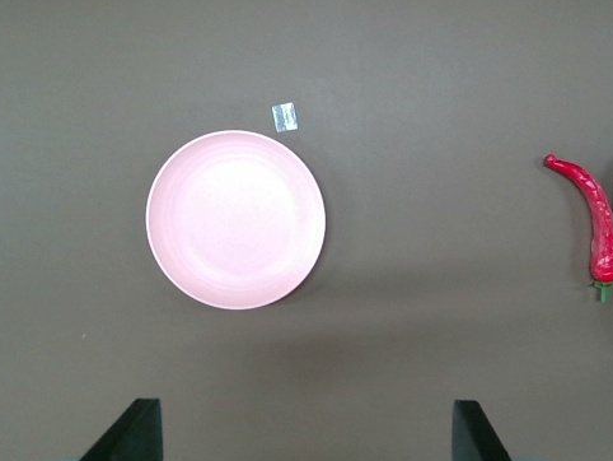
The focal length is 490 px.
Prompt: What's the depth of the pale pink round plate at (237,219) in this frame (meters)?
Response: 0.564 m

Prompt: Give me the range from the camera to pixel (279,385). In meters, please.
Response: 0.589 m

Prompt: What is the direct line distance between pixel (279,385) and the pale pink round plate at (237,219) (meters)?
Response: 0.202 m

